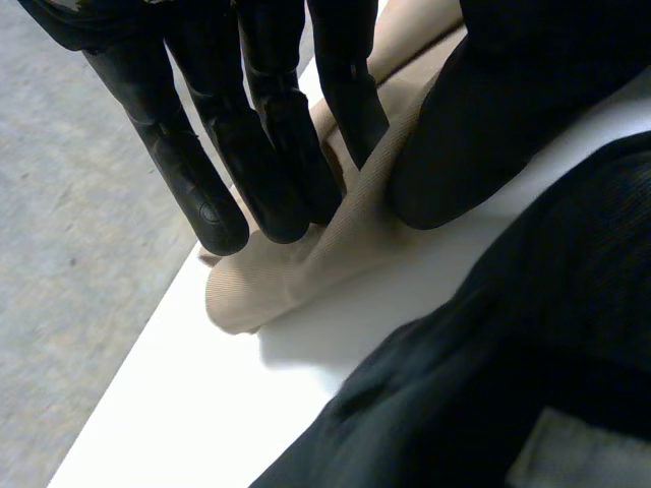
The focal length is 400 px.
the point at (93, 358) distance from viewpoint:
16.8 in
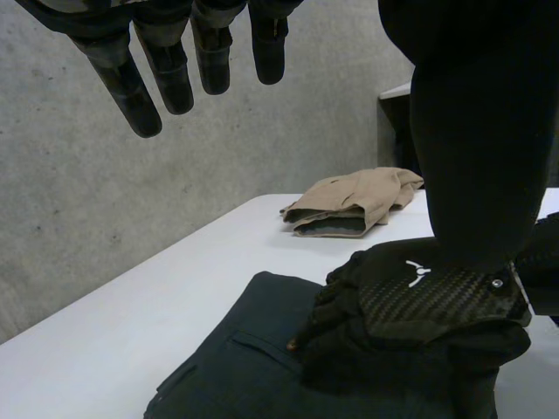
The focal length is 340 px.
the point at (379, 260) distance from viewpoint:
9.5 in
